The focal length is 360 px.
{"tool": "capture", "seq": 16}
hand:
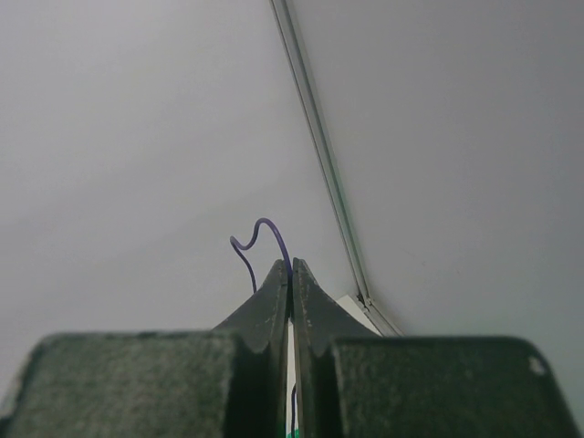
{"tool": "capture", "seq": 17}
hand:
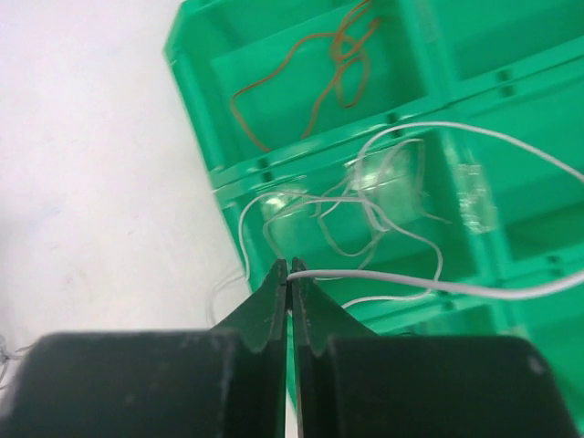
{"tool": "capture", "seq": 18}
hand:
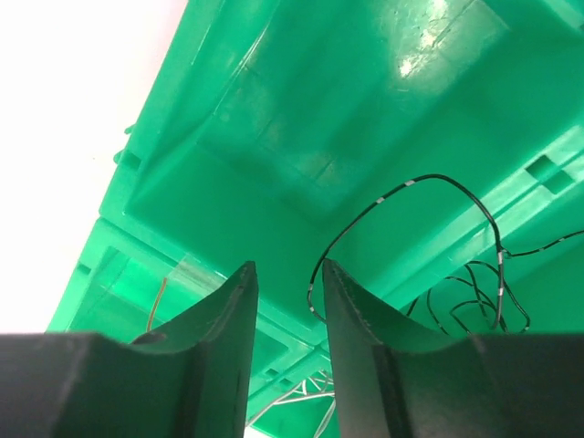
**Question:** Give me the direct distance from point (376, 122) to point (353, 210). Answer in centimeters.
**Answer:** 5.4

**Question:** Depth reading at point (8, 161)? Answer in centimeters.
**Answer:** 23.6

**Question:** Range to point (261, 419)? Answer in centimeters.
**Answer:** 29.9

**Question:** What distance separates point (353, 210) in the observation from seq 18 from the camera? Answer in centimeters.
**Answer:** 21.8

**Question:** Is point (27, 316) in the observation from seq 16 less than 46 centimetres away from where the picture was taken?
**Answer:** No

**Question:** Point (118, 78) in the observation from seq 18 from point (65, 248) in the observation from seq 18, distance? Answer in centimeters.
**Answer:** 15.2

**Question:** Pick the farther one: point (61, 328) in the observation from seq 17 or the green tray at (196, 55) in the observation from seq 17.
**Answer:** point (61, 328) in the observation from seq 17

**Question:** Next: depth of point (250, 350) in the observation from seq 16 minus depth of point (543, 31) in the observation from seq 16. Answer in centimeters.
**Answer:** -20.2

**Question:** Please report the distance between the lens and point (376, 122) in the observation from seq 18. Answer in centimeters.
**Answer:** 18.9

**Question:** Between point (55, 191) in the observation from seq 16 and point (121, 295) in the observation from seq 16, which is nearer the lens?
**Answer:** point (55, 191) in the observation from seq 16

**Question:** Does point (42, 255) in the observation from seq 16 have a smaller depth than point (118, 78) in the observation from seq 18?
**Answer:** No

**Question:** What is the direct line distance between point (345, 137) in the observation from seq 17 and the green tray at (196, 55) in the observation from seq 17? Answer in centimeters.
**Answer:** 13.8

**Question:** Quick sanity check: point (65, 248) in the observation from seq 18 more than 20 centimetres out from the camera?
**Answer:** Yes

